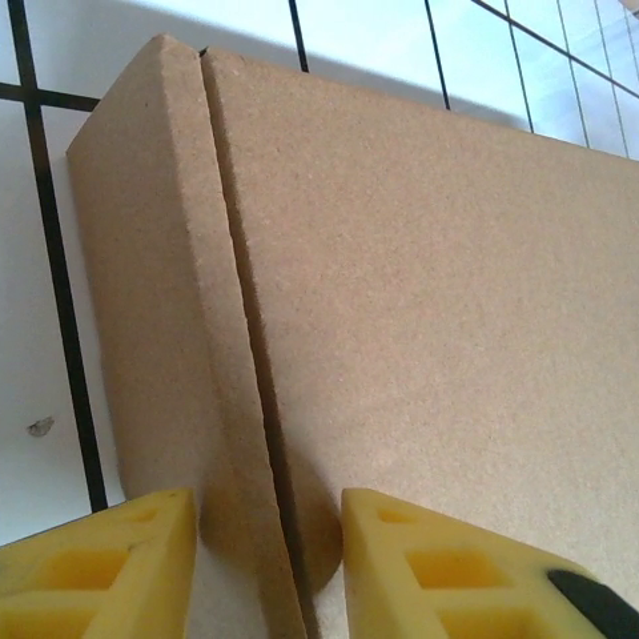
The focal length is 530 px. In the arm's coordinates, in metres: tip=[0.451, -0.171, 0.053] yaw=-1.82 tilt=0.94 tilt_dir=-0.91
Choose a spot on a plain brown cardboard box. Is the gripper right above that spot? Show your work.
Plain brown cardboard box: at (414, 286)
Spot straight below the gripper: (264, 514)
Gap right in the picture ~ 0.038 m
Gap up in the picture ~ 0.048 m
Picture right, in the arm's axes = (cos(yaw), sin(yaw)) = (cos(-1.82), sin(-1.82)) = (-0.247, -0.969)
Picture up, in the arm's axes = (-sin(yaw), cos(yaw)) = (0.969, -0.247)
Move = gap right * picture right + gap up * picture up = 0.038 * (-0.247, -0.969) + 0.048 * (0.969, -0.247) = (0.037, -0.049) m
New position = tip + move = (0.451, -0.171) + (0.037, -0.049) = (0.488, -0.220) m
Distance to move = sqrt(0.037**2 + (-0.049)**2) = 0.061 m
Lined up (within 0.02 m)? 0.061 >= 0.02, so no
